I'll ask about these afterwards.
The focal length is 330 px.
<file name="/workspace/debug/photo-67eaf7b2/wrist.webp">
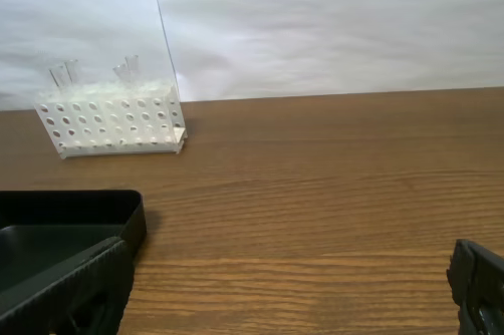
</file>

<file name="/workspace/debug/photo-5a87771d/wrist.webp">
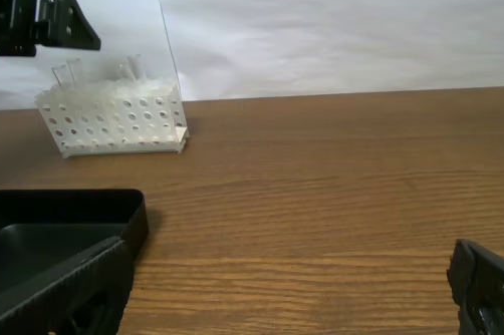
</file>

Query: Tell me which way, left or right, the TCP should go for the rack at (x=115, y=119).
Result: Left.
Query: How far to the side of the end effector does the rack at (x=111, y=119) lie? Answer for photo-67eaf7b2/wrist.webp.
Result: Left 9.8 inches.
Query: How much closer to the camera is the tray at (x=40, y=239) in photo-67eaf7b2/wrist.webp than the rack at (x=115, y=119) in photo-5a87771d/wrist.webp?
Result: 4.3 inches.
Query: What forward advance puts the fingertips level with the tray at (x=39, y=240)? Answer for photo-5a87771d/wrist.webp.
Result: 7.1 inches.
